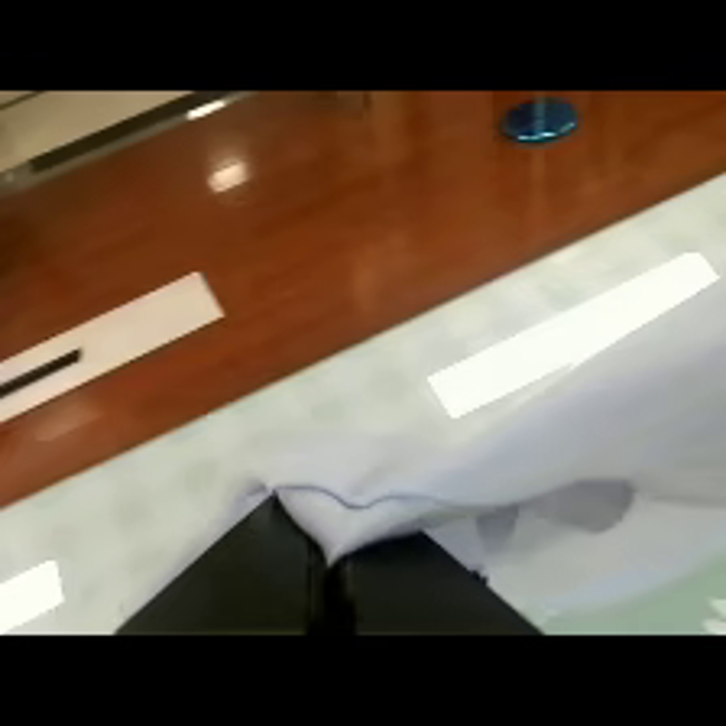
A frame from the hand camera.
### the depth at the point at (x=157, y=503)?
A. 80.1 centimetres
B. 354.2 centimetres
C. 168.4 centimetres
A

